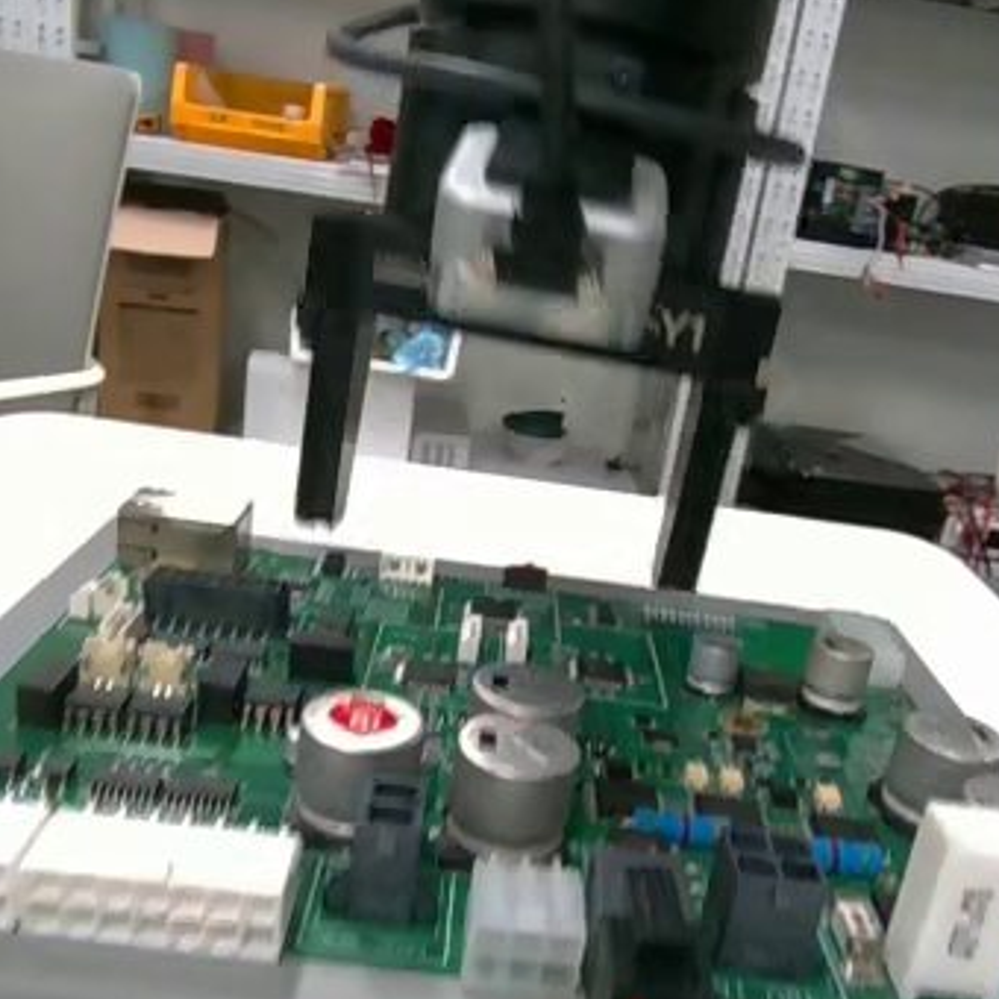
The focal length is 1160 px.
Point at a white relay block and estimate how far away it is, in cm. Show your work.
Position in the image: (965, 909)
Edge pixels: (939, 995), (997, 813)
Apparent size = √((997 − 939)² + (995 − 813)²) = 191 px
Real size ≈ 2.4 cm
Depth = focal length × real size / apparent size = 1160 × 2.4 / 191 = 14.6 cm
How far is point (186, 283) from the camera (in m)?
2.390
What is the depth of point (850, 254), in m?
2.653
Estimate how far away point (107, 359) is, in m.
2.439
